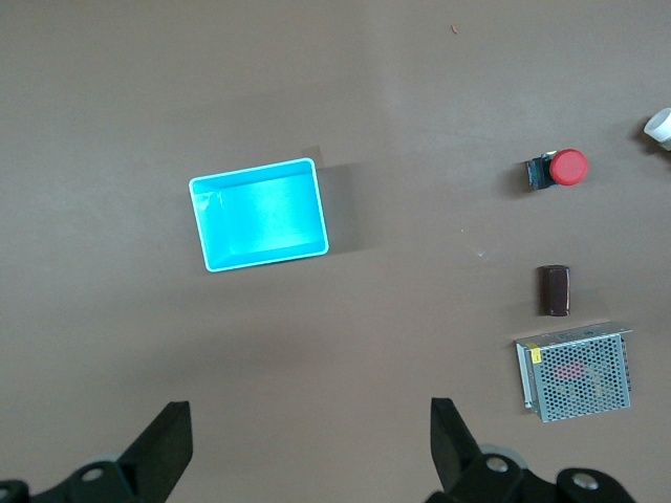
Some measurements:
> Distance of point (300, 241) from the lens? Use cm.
Roughly 52.8 centimetres.
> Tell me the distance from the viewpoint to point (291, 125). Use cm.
Roughly 51.2 centimetres.
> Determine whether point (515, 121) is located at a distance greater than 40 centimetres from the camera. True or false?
True.
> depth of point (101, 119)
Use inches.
Roughly 20.6 inches.
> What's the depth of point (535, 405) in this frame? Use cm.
Roughly 51.7 centimetres.
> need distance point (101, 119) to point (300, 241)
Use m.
Roughly 0.303 metres.
